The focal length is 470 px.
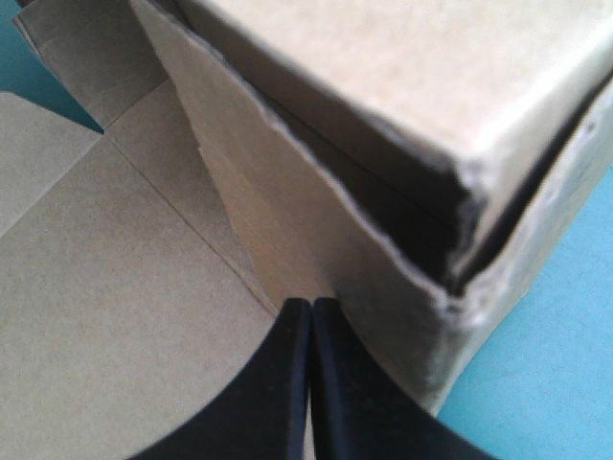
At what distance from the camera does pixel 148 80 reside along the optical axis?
0.34 meters

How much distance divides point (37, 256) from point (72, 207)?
0.04m

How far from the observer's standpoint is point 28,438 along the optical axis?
275 millimetres

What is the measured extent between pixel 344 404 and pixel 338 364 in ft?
0.04

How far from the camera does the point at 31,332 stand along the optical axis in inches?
11.94

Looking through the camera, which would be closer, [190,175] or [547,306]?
[547,306]

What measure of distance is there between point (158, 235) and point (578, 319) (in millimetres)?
241

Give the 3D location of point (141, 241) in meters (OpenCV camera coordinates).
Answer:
(-0.107, 0.022, 0.309)

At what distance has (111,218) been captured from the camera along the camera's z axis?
32.3 centimetres

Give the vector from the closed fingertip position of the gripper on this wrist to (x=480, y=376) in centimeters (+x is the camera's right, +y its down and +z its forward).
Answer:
(8.2, 4.8, 10.5)

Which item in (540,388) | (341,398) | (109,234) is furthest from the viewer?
(109,234)

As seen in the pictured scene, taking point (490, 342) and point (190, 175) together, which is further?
point (190, 175)

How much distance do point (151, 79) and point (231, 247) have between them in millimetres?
145

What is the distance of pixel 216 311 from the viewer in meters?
0.28

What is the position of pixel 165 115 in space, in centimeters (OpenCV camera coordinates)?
(-10.3, -6.8, 34.8)

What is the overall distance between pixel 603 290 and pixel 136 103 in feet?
1.05

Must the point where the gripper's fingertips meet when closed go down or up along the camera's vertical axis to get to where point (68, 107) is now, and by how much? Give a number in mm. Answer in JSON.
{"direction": "up", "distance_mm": 111}

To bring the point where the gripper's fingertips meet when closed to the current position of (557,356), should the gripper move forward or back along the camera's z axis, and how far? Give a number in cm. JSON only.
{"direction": "forward", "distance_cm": 10.0}

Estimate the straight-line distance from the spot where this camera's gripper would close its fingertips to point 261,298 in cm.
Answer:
15.2

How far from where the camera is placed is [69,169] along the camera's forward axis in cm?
35.1

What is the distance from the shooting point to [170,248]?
300 millimetres

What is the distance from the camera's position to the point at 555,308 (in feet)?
0.76

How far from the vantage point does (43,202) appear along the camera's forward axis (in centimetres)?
34.4

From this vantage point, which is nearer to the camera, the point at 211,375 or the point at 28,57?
the point at 211,375

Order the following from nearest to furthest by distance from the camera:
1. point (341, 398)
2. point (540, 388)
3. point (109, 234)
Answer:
point (341, 398) < point (540, 388) < point (109, 234)

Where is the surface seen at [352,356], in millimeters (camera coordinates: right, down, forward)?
(9, 28, 89)

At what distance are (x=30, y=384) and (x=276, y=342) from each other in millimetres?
265
